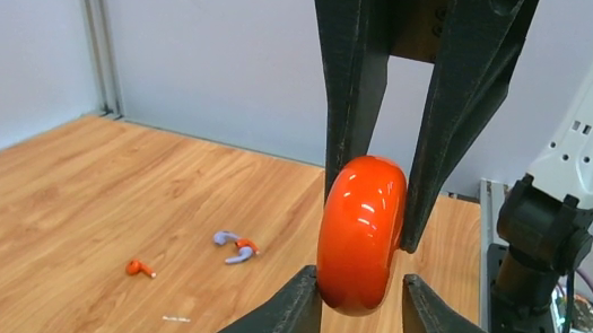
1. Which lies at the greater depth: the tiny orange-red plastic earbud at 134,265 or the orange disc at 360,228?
the tiny orange-red plastic earbud
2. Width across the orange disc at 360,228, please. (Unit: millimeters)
22 mm
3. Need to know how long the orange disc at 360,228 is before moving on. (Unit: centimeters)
4.5 cm
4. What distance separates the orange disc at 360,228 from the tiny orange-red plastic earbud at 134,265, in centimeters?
43.4 cm
